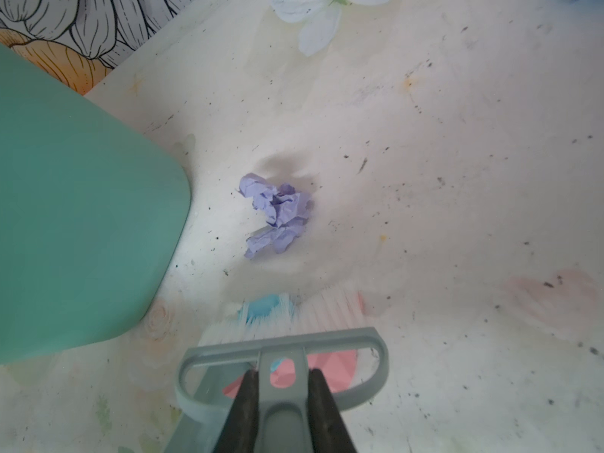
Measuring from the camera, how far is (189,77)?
0.273 m

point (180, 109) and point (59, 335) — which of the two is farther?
point (180, 109)

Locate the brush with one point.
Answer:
[282, 344]

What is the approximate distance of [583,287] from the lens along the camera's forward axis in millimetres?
134

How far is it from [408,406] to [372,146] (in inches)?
6.09

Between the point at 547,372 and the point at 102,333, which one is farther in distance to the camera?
the point at 102,333

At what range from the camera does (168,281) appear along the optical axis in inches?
9.04

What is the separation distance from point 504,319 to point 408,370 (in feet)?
0.187

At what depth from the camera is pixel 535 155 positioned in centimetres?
15.1

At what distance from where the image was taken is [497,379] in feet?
0.450

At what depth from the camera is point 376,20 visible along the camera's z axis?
0.667 ft

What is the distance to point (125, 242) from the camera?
0.184 metres

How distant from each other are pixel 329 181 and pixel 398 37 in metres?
0.107

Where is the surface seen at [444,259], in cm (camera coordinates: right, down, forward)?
(8.3, 1.9, 15.6)

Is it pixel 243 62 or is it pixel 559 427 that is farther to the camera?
pixel 243 62

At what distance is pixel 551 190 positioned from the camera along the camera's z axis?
0.478ft

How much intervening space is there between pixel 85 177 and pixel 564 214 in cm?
27.0

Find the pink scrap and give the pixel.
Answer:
[329,372]

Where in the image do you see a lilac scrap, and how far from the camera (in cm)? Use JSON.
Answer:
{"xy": [278, 216], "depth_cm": 19.4}

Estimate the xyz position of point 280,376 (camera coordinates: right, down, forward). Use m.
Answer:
(-0.008, 0.047, 0.082)
